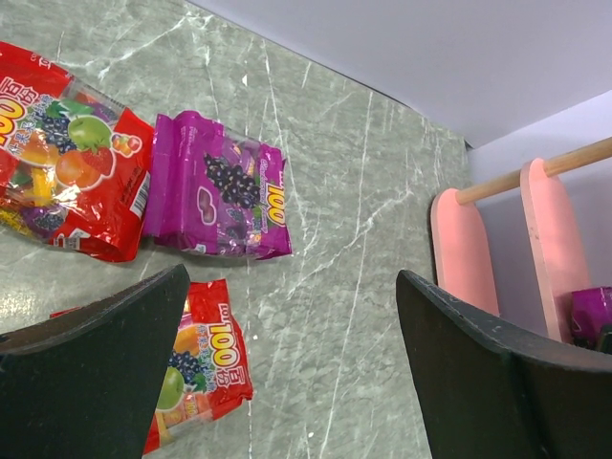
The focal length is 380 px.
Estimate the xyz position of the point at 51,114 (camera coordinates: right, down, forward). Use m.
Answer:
(-0.219, -0.102, 0.319)

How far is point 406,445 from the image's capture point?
0.554 m

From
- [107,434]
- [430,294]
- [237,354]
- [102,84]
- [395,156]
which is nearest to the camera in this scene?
[107,434]

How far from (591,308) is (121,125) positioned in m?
0.607

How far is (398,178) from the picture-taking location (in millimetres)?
707

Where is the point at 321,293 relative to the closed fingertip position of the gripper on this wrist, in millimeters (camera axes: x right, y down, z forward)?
(30, 69, 380)

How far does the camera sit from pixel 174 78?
0.471m

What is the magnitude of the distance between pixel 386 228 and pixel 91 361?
597 millimetres

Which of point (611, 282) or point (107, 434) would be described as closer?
point (107, 434)

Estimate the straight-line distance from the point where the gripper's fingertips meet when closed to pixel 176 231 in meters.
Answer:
0.230

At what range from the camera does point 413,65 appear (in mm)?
680

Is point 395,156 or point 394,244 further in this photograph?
point 395,156

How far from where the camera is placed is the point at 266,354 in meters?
0.455

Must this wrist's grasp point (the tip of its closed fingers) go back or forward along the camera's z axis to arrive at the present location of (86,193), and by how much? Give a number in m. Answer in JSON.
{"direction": "forward", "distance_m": 0.171}

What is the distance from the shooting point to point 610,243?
693 millimetres

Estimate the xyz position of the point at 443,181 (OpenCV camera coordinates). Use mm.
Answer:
(298, -109, 804)

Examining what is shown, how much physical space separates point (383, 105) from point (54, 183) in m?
0.600

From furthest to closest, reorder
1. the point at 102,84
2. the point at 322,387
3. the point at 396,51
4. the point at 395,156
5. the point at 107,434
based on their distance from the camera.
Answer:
the point at 395,156
the point at 396,51
the point at 322,387
the point at 102,84
the point at 107,434

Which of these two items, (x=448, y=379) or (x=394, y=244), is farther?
(x=394, y=244)

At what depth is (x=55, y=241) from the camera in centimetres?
32.6

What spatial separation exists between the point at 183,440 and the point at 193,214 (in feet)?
0.752

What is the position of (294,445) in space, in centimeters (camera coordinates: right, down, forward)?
(-1.3, 25.7, 44.7)

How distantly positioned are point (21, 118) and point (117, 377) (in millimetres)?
311

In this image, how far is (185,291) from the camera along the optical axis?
151 millimetres

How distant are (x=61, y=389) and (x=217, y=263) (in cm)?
37.5

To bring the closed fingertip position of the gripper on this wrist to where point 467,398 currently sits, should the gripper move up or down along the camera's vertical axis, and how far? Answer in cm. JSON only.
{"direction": "down", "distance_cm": 2.0}

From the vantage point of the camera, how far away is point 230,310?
1.308 feet
